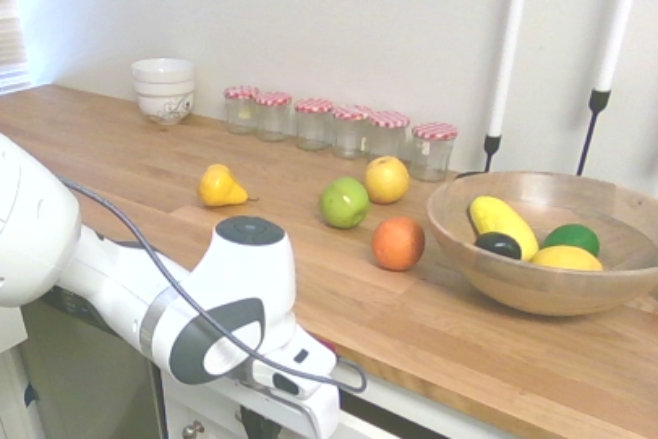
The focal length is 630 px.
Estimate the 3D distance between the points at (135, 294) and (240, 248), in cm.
11.1
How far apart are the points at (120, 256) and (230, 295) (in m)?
0.123
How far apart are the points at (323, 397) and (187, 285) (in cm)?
20.0
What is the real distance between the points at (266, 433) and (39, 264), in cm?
45.4
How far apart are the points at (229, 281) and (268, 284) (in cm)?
4.5
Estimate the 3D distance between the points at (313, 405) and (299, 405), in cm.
3.6
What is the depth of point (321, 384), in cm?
66.4
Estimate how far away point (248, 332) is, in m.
0.589
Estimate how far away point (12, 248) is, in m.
0.382
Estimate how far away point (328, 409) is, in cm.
67.8
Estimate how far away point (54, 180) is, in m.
0.407
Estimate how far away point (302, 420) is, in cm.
70.8
